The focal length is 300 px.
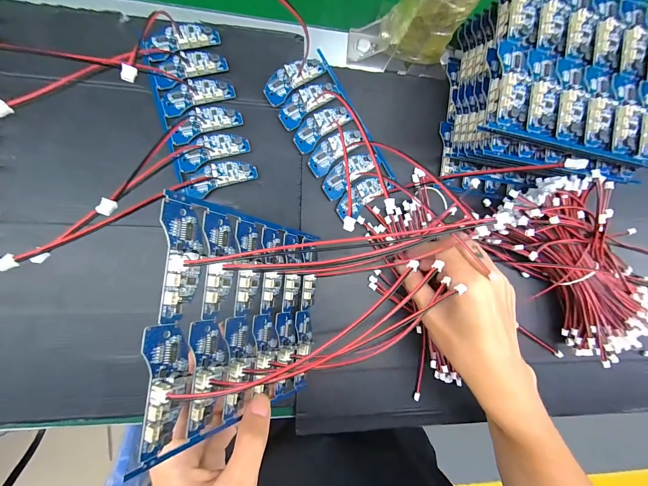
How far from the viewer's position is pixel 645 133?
0.24m

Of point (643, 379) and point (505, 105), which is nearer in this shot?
point (505, 105)

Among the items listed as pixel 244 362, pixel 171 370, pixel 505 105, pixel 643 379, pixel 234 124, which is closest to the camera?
pixel 171 370

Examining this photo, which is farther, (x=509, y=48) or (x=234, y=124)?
(x=234, y=124)

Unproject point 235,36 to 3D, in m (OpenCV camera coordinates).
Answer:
(-0.084, -0.197, 0.282)

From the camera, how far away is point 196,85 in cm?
27.0

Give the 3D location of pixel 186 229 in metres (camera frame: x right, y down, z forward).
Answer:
(-0.075, -0.007, 0.161)

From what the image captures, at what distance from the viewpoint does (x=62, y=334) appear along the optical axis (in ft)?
0.85

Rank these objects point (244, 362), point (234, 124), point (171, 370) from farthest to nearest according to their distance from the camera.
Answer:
point (234, 124) → point (244, 362) → point (171, 370)

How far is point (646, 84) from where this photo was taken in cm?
24.5

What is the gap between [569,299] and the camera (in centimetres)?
31.2

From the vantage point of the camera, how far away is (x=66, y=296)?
0.26 meters

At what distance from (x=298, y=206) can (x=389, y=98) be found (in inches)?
6.13

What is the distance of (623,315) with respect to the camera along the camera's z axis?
293mm

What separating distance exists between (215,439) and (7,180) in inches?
10.94

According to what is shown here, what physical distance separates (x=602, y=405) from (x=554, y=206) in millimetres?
264

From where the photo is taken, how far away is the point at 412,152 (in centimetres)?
31.8

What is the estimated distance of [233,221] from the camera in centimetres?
19.4

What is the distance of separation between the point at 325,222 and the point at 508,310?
0.570ft

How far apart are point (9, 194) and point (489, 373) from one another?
423mm

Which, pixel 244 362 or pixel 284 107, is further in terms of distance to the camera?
pixel 284 107

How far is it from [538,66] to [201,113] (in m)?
0.28

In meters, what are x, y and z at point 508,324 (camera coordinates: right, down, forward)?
(0.148, 0.065, 0.238)
